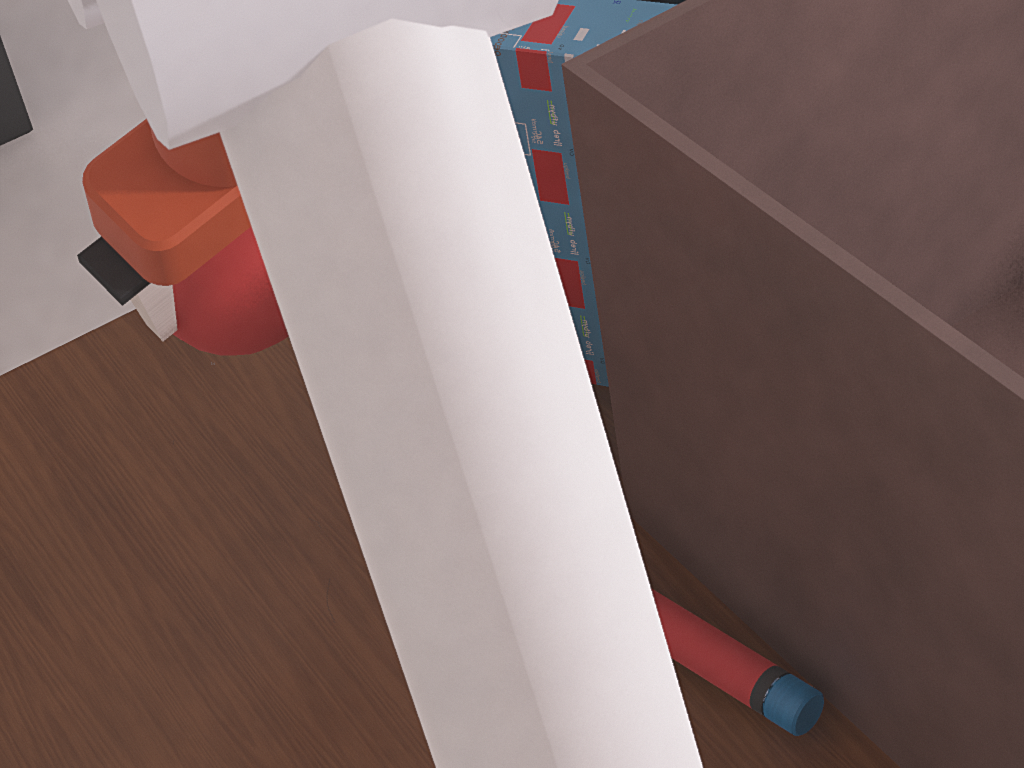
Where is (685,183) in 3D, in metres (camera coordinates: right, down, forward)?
(0.055, -0.064, 0.705)

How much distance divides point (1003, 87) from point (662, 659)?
0.45 meters

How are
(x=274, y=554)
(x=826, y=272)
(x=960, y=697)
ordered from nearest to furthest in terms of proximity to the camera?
(x=826, y=272), (x=960, y=697), (x=274, y=554)

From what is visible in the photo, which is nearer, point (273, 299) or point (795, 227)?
point (795, 227)

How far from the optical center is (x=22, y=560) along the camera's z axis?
917mm

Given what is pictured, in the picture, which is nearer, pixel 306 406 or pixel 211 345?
pixel 211 345

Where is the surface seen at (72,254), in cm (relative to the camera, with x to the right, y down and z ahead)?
(-41.3, -12.2, 207.4)

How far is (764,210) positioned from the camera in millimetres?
670

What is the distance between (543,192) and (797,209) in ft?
0.34

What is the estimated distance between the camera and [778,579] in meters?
0.79

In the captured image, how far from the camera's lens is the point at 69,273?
6.736 ft

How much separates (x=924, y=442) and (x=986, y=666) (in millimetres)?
83

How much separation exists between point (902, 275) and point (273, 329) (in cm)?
27.4

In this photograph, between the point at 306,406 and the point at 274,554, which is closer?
the point at 274,554

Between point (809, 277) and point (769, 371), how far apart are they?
6.1 cm

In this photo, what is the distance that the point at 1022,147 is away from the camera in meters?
0.90

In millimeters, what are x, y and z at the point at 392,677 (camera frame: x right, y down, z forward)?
(-46, 112, 844)

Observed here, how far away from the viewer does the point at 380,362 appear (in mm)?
446

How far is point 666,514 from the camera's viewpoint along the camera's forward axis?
33.62 inches

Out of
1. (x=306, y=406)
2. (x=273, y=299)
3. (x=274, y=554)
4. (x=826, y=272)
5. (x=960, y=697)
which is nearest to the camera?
(x=826, y=272)

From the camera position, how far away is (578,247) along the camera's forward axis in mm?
894

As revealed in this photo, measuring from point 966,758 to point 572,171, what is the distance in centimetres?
27.8

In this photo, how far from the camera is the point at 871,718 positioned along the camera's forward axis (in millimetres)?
782
